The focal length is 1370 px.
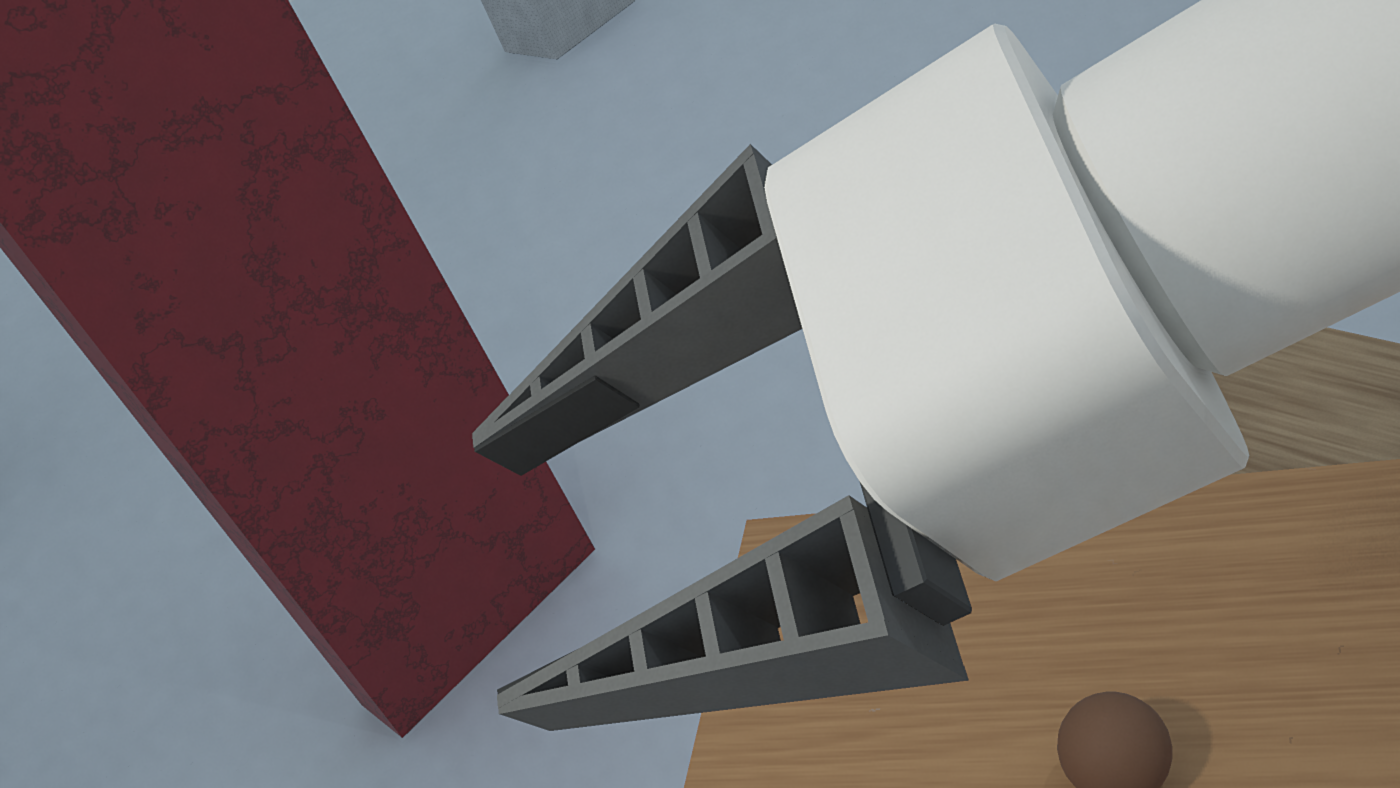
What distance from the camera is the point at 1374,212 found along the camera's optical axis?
180mm

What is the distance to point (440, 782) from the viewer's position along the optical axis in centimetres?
183.6

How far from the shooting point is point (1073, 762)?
1.587ft

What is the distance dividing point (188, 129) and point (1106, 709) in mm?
1295

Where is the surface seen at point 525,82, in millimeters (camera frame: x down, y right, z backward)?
(-806, -452, -3545)

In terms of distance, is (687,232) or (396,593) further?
(396,593)

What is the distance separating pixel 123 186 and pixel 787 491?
101.1cm

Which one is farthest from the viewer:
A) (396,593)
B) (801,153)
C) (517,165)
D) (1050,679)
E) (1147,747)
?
(517,165)

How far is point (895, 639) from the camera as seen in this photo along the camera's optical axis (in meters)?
0.196

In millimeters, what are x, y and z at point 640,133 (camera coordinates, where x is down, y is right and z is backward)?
(-589, -135, -3099)

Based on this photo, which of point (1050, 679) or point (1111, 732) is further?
point (1050, 679)

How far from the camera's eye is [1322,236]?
182mm

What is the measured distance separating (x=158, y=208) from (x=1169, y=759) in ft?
4.288

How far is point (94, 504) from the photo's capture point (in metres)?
2.681

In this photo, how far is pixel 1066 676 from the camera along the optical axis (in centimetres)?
54.7

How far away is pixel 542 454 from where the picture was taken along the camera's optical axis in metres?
0.278

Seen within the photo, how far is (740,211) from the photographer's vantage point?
0.260 meters

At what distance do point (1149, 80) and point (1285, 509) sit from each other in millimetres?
432

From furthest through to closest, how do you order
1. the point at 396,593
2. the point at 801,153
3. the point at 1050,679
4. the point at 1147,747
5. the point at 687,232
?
the point at 396,593
the point at 1050,679
the point at 1147,747
the point at 687,232
the point at 801,153

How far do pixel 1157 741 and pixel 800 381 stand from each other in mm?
1753

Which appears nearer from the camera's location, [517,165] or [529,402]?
[529,402]

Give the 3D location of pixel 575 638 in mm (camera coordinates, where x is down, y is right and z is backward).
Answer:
(349, -178, -1955)

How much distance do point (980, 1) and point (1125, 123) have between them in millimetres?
3006
